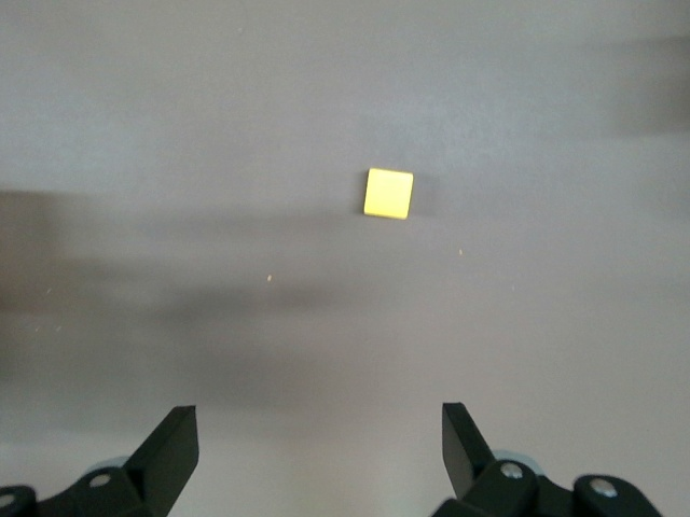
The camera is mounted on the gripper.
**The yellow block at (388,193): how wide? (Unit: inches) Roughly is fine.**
The yellow block at (388,193) has a width of 2 inches.

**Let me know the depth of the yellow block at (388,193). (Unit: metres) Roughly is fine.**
The depth of the yellow block at (388,193) is 0.47 metres.

